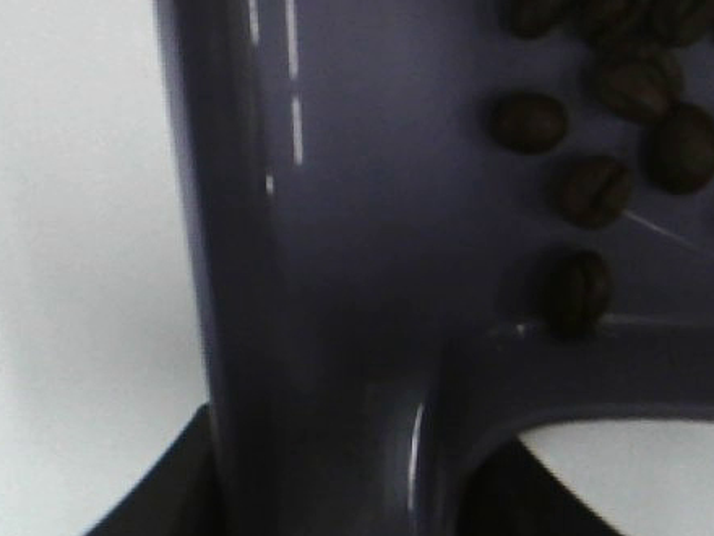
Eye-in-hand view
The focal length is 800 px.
- extra camera distance the surface at (23, 408) compared to the surface at (390, 17): 0.047 meters
- estimated 3D distance, the surface at (390, 17) to the surface at (107, 207): 0.061 meters
- estimated 3D distance, the surface at (299, 151) to the surface at (216, 260): 0.022 meters
- the surface at (670, 348) camera depth: 0.116 meters
- the surface at (299, 151) distance from viewpoint: 0.118 meters
- depth of the surface at (619, 333): 0.119 meters
- estimated depth of the surface at (107, 207): 0.139 meters
